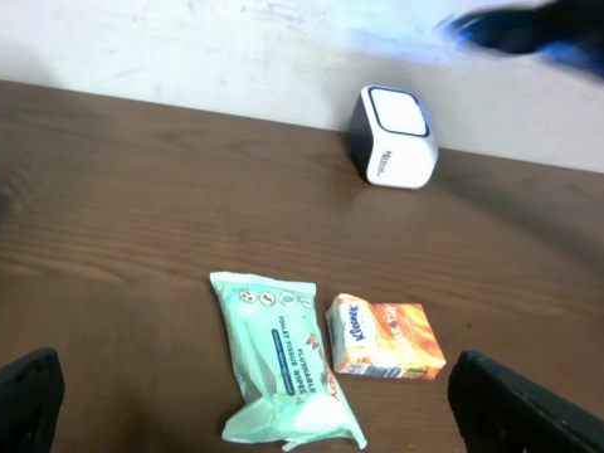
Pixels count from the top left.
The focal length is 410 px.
How much distance separates the camera from the wipes packet near 296,410?
9.1 in.
What does the small orange-white packet near 385,346 measure across?
2.0 in.
How long is the small orange-white packet near 385,346 at its longest point?
2.9 in.
